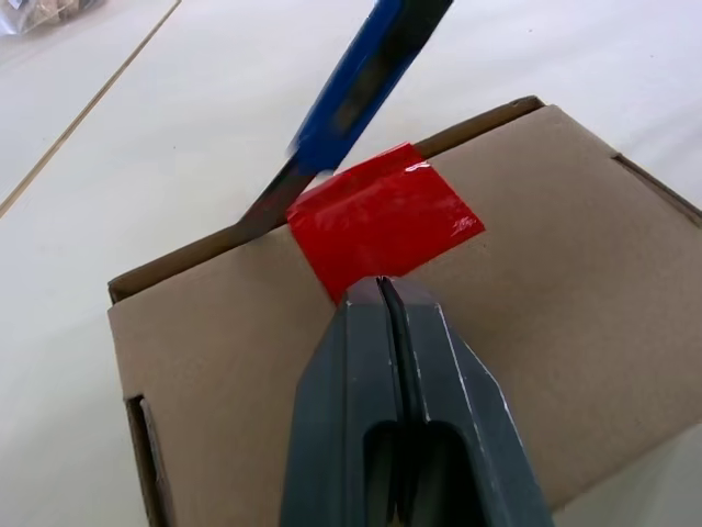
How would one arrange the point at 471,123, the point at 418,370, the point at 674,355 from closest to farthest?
the point at 418,370
the point at 674,355
the point at 471,123

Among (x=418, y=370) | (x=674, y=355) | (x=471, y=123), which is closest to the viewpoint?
(x=418, y=370)

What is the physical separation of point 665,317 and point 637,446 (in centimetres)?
3.1

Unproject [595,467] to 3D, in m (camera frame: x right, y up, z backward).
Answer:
(0.046, -0.038, -0.080)

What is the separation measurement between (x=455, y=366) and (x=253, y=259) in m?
0.07

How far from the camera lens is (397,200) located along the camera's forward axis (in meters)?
0.12

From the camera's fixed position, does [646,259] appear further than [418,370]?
Yes

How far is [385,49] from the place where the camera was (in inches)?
3.63

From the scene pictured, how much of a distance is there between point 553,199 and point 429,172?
0.115 ft

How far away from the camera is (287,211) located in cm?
12.0

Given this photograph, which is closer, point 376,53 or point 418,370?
point 418,370

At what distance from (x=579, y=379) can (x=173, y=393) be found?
3.53 inches

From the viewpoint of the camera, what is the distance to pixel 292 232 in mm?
118

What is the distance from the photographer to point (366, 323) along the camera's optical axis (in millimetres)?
70

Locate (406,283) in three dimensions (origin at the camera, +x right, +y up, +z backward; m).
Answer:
(0.011, -0.004, -0.085)

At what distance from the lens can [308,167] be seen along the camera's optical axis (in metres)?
0.11

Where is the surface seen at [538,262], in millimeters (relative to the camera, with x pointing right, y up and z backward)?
(48, 1, -109)

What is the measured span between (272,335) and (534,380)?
0.06 m

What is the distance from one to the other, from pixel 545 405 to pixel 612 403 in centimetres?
1.3

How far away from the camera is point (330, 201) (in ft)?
0.39

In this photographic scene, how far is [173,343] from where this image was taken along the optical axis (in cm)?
10.3

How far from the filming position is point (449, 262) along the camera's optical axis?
112 millimetres

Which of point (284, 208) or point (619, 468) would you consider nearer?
point (619, 468)
